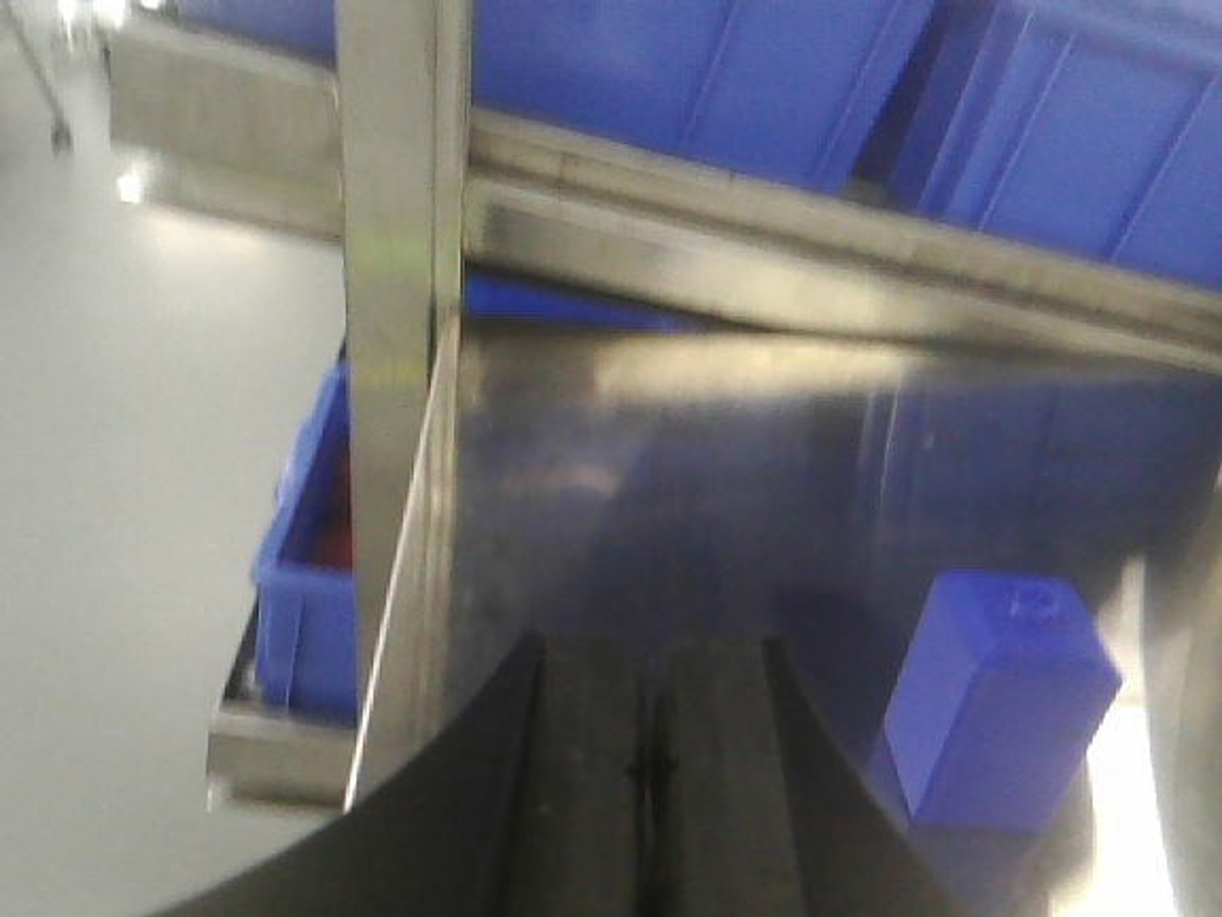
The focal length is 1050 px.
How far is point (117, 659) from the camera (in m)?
1.29
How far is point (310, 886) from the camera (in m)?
0.07
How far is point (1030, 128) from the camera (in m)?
0.65
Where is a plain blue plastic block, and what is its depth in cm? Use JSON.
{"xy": [1006, 688], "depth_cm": 30.0}
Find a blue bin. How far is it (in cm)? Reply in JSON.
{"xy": [1138, 136], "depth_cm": 66.3}
